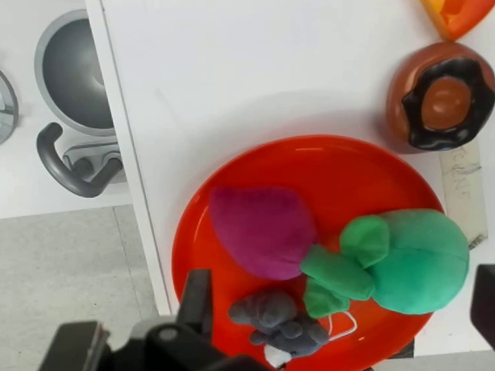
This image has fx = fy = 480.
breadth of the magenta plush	6.2 centimeters
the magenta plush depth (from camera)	28.5 centimeters
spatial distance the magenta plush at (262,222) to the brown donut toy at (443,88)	12.6 centimeters
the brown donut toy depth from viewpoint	26.8 centimeters
